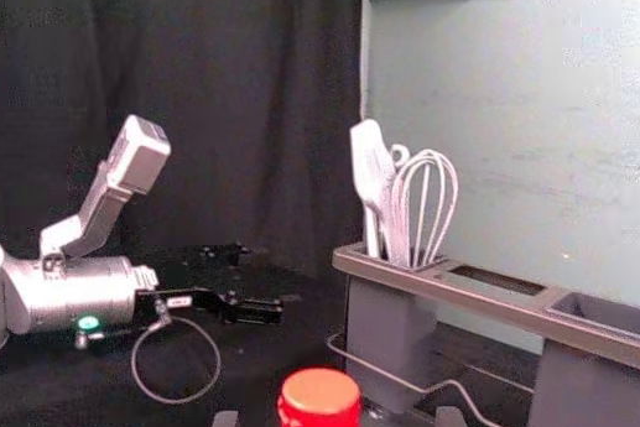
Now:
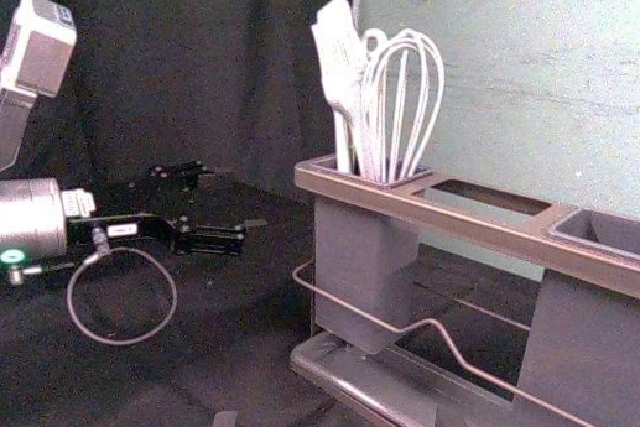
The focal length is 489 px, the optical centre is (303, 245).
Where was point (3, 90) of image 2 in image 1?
[108, 189]
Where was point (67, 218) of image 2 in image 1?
[136, 291]
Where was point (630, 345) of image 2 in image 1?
[614, 400]
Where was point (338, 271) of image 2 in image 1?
[369, 340]
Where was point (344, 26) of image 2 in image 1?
[376, 142]
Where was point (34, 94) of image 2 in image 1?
[130, 192]
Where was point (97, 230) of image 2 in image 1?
[159, 302]
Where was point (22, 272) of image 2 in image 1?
[88, 338]
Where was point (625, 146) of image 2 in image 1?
[608, 233]
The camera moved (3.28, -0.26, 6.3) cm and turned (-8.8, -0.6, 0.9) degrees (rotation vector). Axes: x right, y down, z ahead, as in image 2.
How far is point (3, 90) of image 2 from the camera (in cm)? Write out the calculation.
Same point in image 1: (108, 189)
Lens distortion: small
With the camera's turn undone = (108, 189) rotated by (8.8, 0.6, -0.9) degrees = (107, 114)
Disparity in x = 107 - 3 = 104 px
Pixels from centre = 107 - 303 = -196 px
Depth = (focal length * move right - pixels from centre * move ahead) / disparity = (489 * 3.28 - (-196) * 6.3) / 104 = (1603.92 - (-1234.8)) / 104 = 2838.72 / 104 = 27.3 cm
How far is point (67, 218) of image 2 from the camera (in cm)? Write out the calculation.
Same point in image 1: (136, 291)
Lens distortion: small
With the camera's turn undone = (136, 291) rotated by (8.8, 0.6, -0.9) degrees = (142, 218)
Disparity in x = 142 - 67 = 75 px
Pixels from centre = 142 - 303 = -161 px
Depth = (focal length * move right - pixels from centre * move ahead) / disparity = (489 * 3.28 - (-161) * 6.3) / 75 = (1603.92 - (-1014.3)) / 75 = 2618.22 / 75 = 34.9 cm
